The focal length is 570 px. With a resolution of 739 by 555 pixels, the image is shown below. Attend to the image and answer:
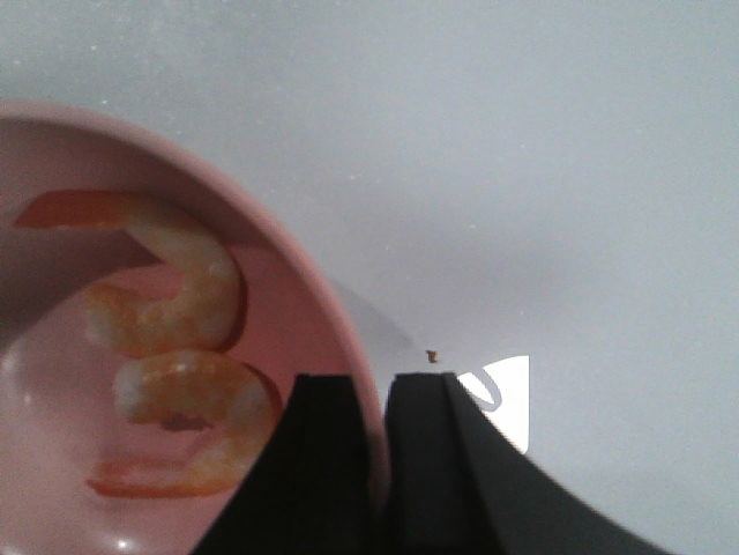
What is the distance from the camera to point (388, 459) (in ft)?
0.290

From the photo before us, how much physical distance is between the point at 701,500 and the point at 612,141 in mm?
112

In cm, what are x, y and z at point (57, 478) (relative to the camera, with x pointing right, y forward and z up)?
(-8.3, 15.5, -5.8)

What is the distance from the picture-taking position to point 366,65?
0.520ft

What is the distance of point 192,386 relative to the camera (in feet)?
0.502

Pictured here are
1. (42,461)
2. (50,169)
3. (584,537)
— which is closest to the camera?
(584,537)

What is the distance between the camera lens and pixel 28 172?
131 millimetres

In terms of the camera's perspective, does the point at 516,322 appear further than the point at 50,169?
Yes

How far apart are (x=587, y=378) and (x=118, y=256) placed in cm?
13.7

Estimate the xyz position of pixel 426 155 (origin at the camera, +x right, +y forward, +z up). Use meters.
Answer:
(0.017, 0.161, 0.031)

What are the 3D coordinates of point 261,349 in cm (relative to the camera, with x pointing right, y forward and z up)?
(-2.9, 15.6, -2.3)

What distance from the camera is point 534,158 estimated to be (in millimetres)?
163

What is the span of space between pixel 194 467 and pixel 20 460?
0.045m

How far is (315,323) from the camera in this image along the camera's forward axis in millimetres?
155

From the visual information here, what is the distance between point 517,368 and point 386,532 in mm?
99

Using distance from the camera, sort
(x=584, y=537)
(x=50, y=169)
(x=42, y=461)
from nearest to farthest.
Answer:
(x=584, y=537) → (x=50, y=169) → (x=42, y=461)

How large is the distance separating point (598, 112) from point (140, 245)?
0.131 m

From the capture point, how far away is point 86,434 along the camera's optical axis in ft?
0.516

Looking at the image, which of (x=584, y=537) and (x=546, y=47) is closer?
(x=584, y=537)

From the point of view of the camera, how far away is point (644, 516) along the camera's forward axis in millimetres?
175

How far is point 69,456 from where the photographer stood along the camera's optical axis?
15.6 centimetres

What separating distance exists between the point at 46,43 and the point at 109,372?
91mm
